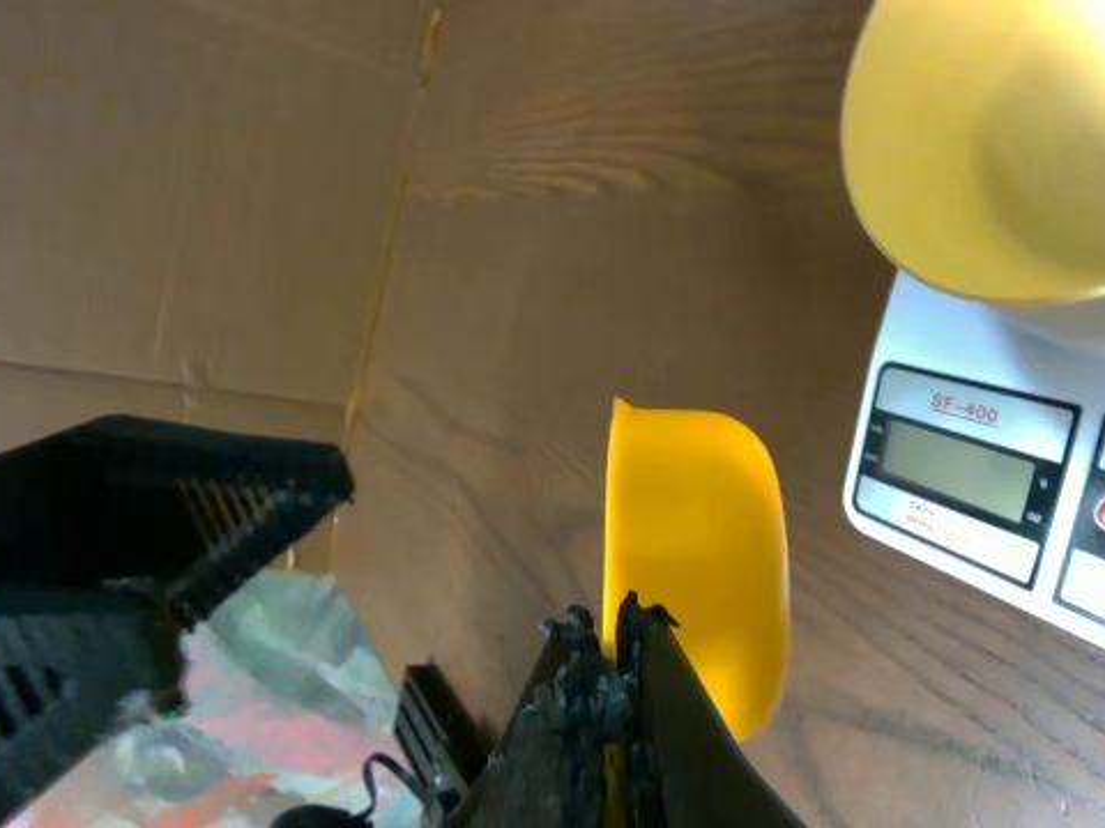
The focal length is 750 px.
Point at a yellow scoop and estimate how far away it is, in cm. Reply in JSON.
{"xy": [696, 518], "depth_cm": 11.8}
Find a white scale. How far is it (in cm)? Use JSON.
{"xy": [1090, 474], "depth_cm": 20.2}
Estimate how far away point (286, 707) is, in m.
0.972
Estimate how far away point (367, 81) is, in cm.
82.3
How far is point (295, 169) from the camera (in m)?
0.807
